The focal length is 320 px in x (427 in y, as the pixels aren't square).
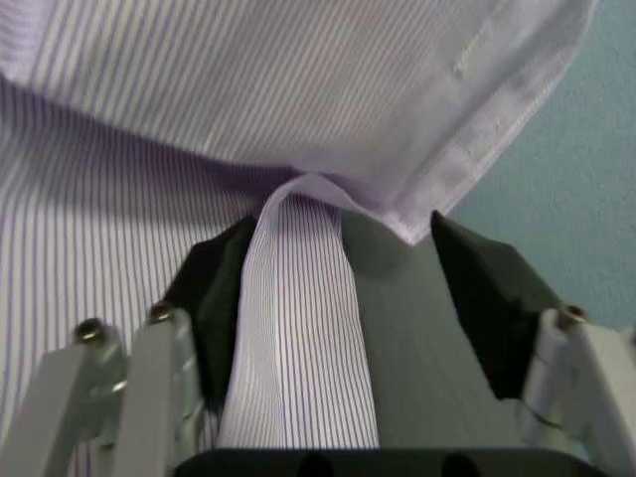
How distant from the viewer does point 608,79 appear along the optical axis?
0.297m

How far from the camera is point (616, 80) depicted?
0.294 metres

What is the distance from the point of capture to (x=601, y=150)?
11.78 inches

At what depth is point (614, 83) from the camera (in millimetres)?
295

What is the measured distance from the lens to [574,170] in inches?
11.69
